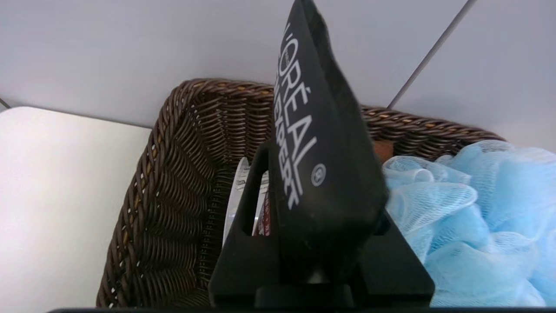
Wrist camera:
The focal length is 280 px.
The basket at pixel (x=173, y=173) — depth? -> 0.227 metres
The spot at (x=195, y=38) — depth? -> 0.222 metres
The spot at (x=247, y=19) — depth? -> 0.203 metres
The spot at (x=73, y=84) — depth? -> 0.289 metres
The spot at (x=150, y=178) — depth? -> 0.201 metres
